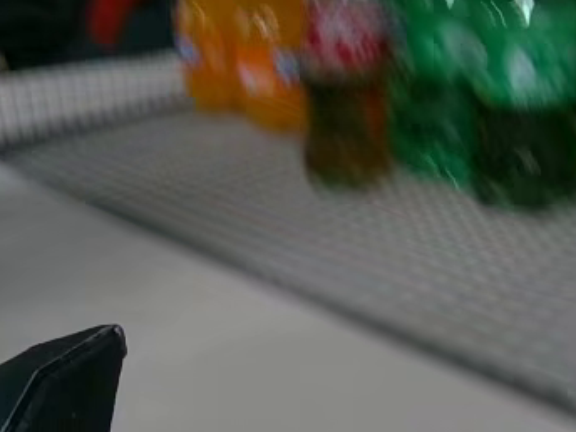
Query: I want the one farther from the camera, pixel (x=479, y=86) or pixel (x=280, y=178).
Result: Pixel (x=280, y=178)
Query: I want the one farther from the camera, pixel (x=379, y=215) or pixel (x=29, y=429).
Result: Pixel (x=379, y=215)
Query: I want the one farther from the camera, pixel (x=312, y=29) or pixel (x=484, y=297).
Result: Pixel (x=312, y=29)
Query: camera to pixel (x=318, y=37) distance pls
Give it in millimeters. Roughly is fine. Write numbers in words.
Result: Three hundred seventy-five millimetres
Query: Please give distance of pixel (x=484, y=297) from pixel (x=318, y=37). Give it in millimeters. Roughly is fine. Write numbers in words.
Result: One hundred seventy-six millimetres
